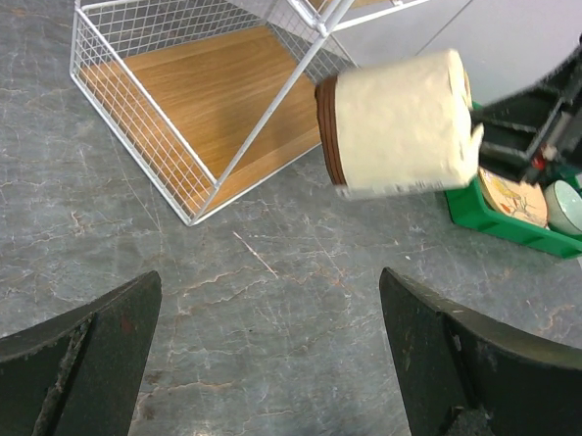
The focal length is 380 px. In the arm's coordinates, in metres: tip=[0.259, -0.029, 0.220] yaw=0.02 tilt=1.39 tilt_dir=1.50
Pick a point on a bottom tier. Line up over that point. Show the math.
Bottom tier: at (215, 85)
Going straight down, the gripper lands at: (155, 360)
Error right in the picture: about 0.023 m
Error up in the picture: about 0.314 m
Picture right, in the arm's axes = (cos(yaw), sin(yaw)) = (cos(0.02), sin(0.02)) = (1.000, 0.020)
Picture up, in the arm's axes = (-sin(yaw), cos(yaw)) = (-0.020, 1.000)
Move = error right * picture right + error up * picture up = 0.023 * (1.000, 0.020) + 0.314 * (-0.020, 1.000) = (0.017, 0.314) m
New position = tip + move = (0.259, -0.029) + (0.017, 0.314) = (0.276, 0.285) m
Distance to move = sqrt(0.017^2 + 0.314^2) = 0.314 m
Already lined up (within 0.02 m)? 0.314 >= 0.02, so no
